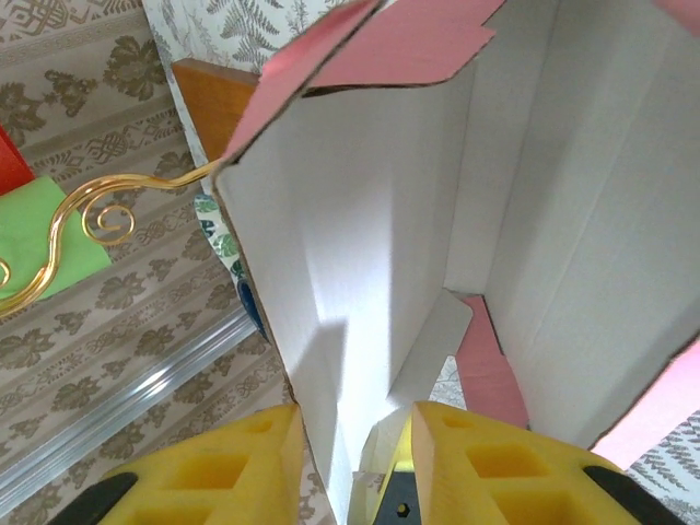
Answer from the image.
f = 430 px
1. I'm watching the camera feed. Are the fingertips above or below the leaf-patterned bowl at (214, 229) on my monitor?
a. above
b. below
b
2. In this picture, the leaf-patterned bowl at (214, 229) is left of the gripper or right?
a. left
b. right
a
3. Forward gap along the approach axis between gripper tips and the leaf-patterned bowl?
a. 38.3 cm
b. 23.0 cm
a
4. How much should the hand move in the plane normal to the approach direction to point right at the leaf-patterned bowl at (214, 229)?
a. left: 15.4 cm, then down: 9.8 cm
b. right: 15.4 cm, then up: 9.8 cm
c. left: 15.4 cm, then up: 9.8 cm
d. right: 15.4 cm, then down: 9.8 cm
a
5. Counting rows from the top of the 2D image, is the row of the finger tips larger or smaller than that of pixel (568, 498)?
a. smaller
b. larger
a
